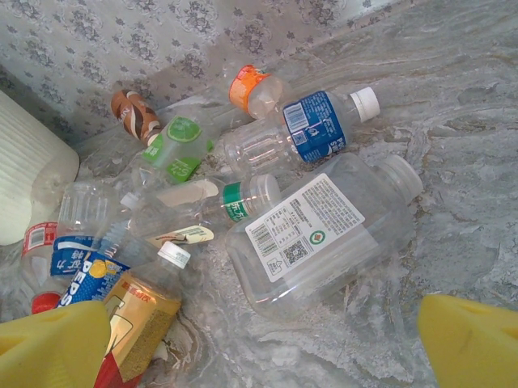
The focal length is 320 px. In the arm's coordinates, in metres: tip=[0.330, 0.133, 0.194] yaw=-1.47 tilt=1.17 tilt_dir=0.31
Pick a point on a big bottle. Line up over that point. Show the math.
Big bottle: at (316, 234)
Spot straight below the gripper: (378, 386)
Gap right in the image ≈ -0.014 m
Gap up in the image ≈ 0.097 m
Image right, in the arm's axes = (cos(yaw), sin(yaw)) = (cos(-1.47), sin(-1.47)) = (0.101, -0.995)
Image up, in the arm's axes = (-sin(yaw), cos(yaw)) = (0.995, 0.101)
Move = gap right × image right + gap up × image up = -0.014 × (0.101, -0.995) + 0.097 × (0.995, 0.101) = (0.095, 0.024) m
Target = tip + move = (0.330, 0.133) + (0.095, 0.024) = (0.425, 0.157) m
Distance to move = √(0.095² + 0.024²) = 0.098 m
Lined up before the move (within 0.02 m)? 0.098 ≥ 0.02, so no
